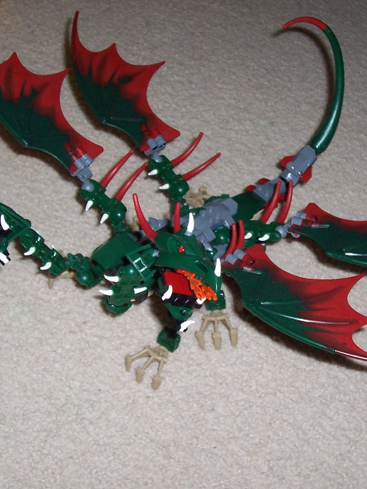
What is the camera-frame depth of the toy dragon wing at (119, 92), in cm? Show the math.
Edge pixels: (70, 55), (180, 134)
Real size across the line of sight ≈ 11.1 cm
Size in the image = √((180 - 70)² + (134 - 55)²) = 135 px
Focal length ≈ 870 px
Depth = focal length · real size / size in the image = 870 · 11.1 / 135 = 71.5 cm
